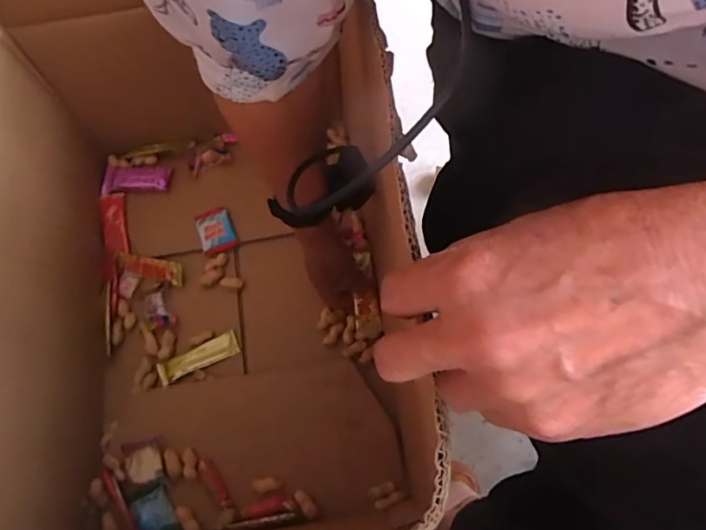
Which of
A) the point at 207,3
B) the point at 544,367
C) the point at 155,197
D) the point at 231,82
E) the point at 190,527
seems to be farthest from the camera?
the point at 155,197

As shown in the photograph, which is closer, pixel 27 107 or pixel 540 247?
pixel 540 247

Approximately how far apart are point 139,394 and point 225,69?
17.65 inches

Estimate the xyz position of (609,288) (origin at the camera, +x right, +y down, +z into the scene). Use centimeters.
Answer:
(7.8, 0.8, 15.3)

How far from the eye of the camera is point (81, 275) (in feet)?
2.17

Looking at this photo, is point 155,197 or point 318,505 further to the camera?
point 155,197

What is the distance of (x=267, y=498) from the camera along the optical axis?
565 mm

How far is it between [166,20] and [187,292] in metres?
0.45

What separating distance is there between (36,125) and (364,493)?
574 millimetres

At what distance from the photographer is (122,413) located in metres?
0.60

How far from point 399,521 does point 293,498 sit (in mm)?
121

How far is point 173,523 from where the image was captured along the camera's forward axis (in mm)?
560

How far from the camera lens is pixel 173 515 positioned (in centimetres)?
56.4

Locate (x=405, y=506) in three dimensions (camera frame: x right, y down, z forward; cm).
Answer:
(5.9, 27.0, 55.5)

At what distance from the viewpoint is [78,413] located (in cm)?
59.7

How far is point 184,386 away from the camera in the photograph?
628mm

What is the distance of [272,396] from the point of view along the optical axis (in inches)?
24.23

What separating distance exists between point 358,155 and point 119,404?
16.24 inches

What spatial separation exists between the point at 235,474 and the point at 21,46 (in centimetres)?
53.4

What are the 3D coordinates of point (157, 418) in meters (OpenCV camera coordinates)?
(-0.233, 0.184, 0.600)

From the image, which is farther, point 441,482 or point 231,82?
point 231,82

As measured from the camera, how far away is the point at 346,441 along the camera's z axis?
0.60m

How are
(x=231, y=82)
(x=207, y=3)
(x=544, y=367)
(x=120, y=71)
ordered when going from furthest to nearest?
(x=120, y=71)
(x=231, y=82)
(x=207, y=3)
(x=544, y=367)
